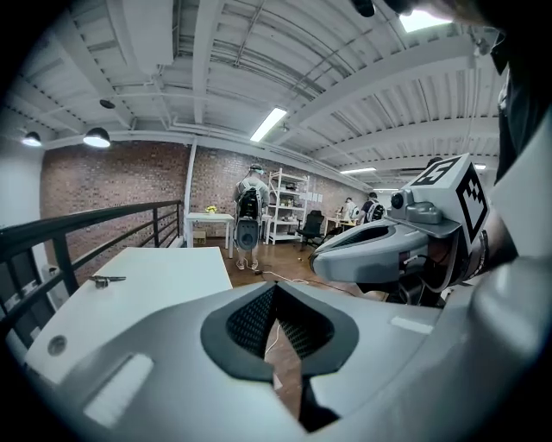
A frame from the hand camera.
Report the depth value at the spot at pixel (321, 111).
Approximately 1.62m
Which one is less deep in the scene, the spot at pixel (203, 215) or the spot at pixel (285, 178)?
The spot at pixel (203, 215)
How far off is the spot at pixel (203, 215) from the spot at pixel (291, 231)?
Approximately 2.53m
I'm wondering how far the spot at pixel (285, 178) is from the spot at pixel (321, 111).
Approximately 1.84m
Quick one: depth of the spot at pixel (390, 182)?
Approximately 4.14m
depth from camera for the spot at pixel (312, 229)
Approximately 3.08m
